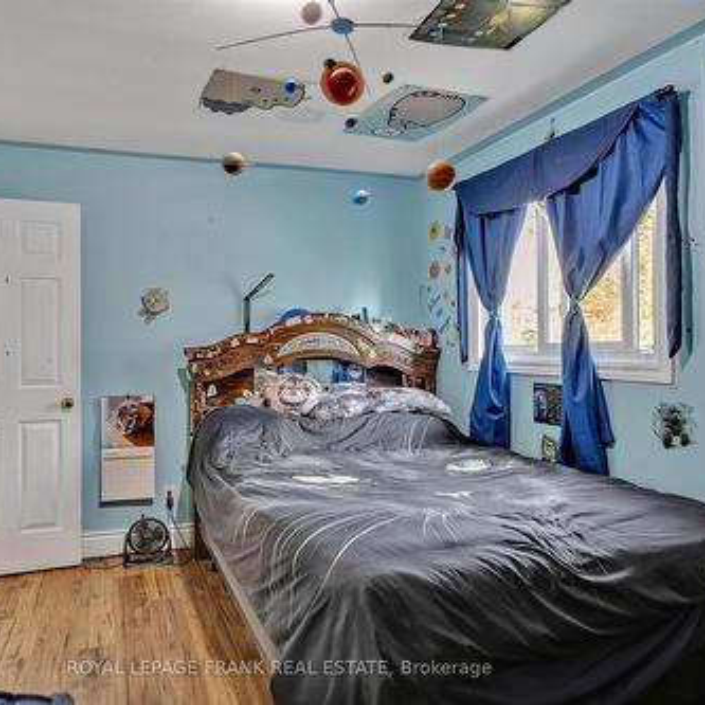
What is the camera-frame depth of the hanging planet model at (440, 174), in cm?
239.1
